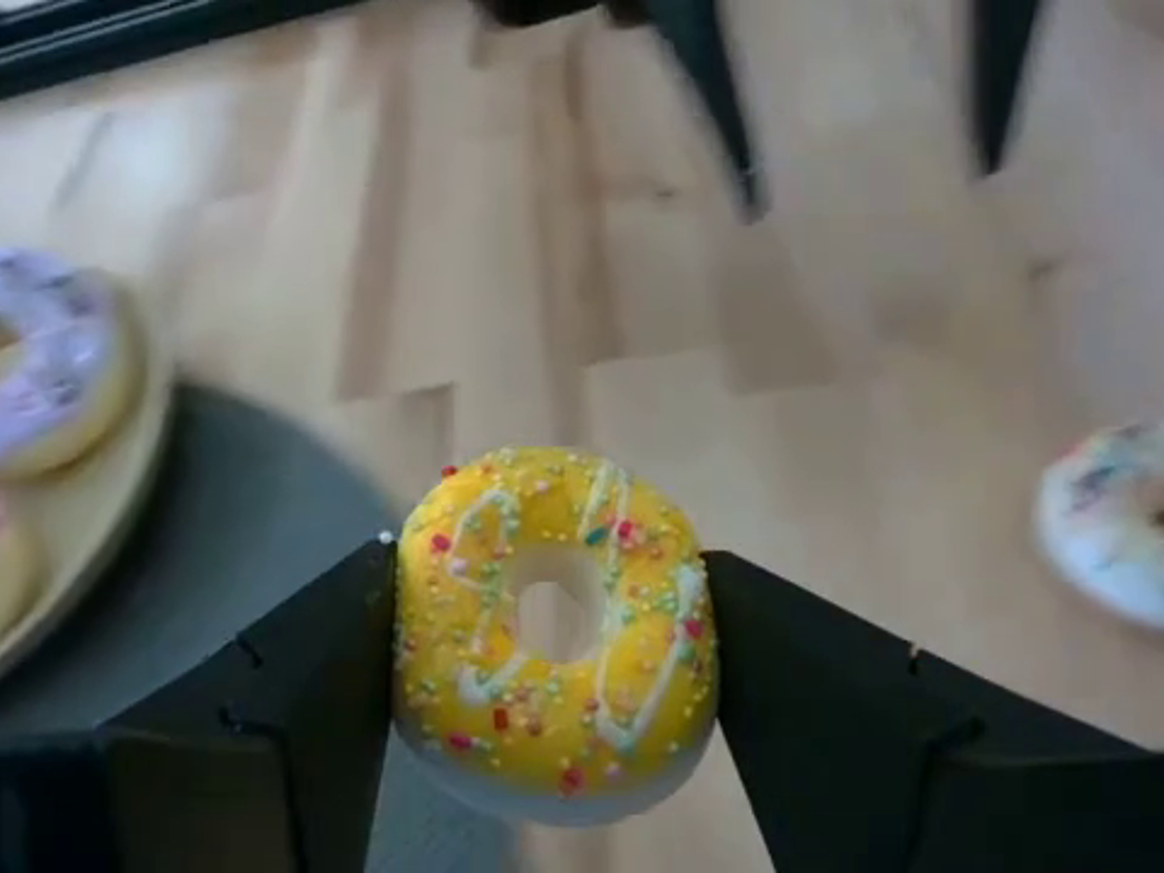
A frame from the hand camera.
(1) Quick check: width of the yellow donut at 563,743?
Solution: Around 0.038m, I'd say.
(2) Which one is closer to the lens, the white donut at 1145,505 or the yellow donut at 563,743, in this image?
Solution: The yellow donut is nearer the lens.
